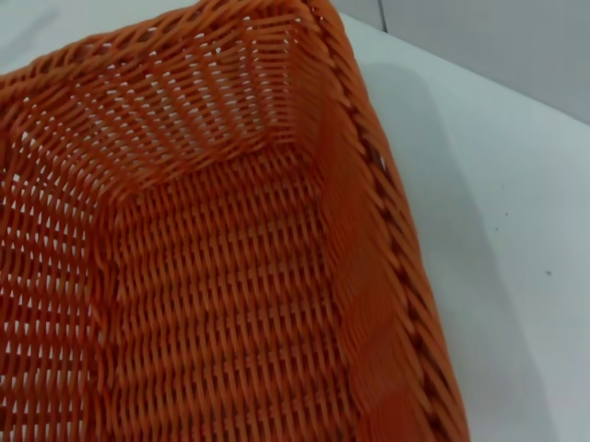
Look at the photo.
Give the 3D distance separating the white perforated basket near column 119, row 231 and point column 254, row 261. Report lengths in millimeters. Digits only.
Not in the image
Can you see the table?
Yes
